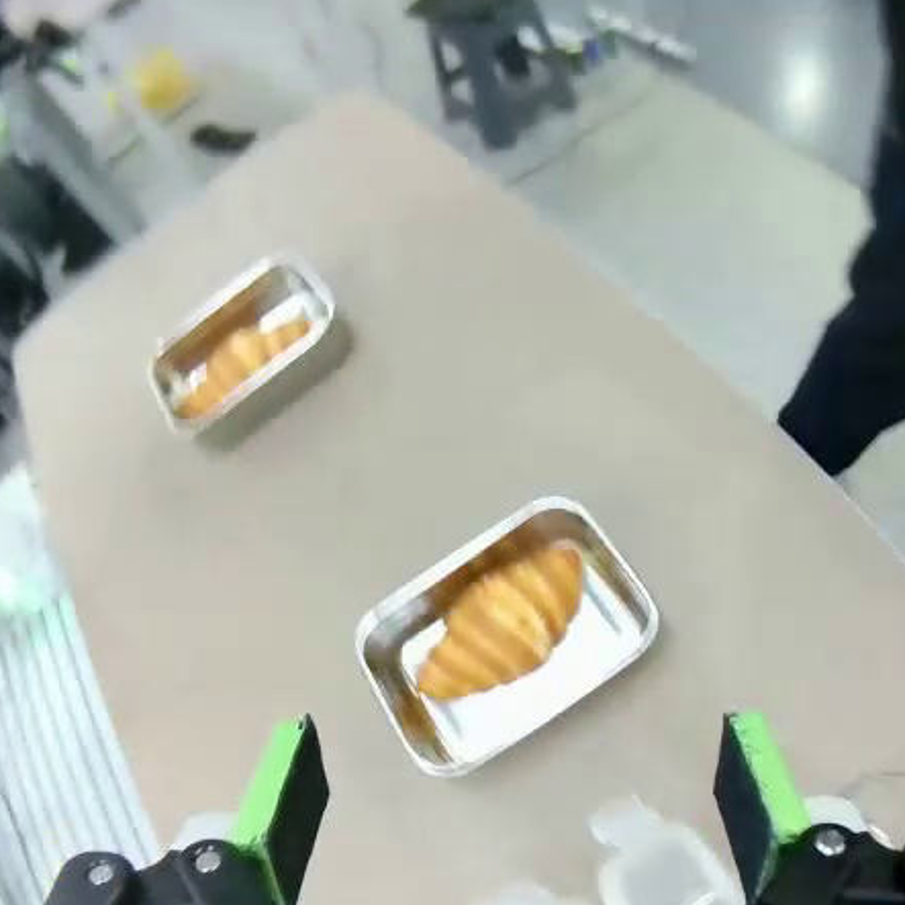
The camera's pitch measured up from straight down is 32°.
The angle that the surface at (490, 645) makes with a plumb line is 64°.
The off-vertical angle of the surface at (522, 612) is 68°.
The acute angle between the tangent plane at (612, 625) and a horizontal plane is 3°.
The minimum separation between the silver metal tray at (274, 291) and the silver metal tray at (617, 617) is 9.5 inches.
